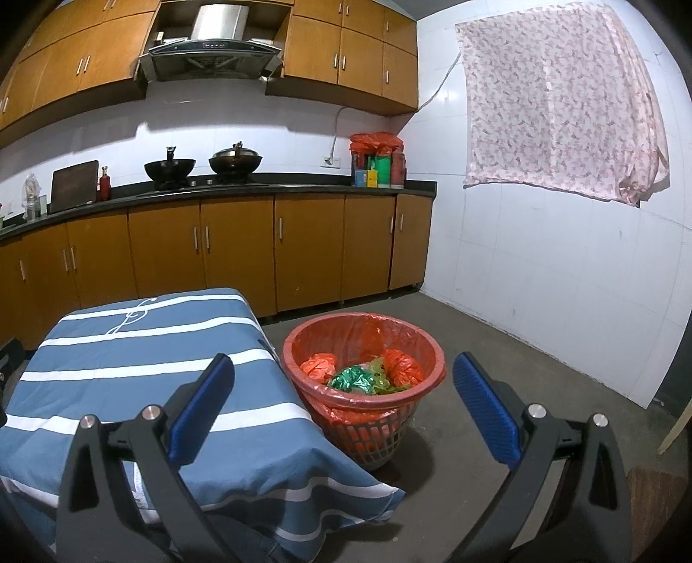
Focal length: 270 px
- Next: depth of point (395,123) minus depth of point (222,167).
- 0.72 m
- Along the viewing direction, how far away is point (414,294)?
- 2.04 m
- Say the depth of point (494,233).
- 1.46 m
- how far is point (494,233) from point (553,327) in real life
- 0.70 m
